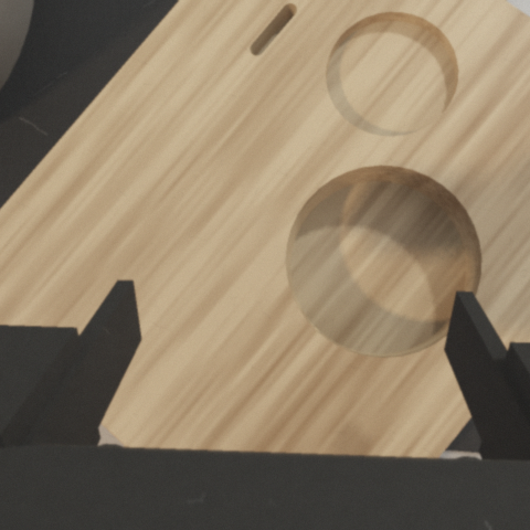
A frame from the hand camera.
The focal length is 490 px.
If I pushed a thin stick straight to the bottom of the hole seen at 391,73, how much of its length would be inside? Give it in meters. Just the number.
0.004

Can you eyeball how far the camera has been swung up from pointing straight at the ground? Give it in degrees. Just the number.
10

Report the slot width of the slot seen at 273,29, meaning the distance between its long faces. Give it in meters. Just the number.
0.004

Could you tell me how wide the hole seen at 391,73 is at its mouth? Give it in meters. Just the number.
0.036

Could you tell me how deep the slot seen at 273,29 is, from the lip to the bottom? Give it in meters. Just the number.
0.006

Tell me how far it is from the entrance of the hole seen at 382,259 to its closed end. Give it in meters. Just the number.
0.015

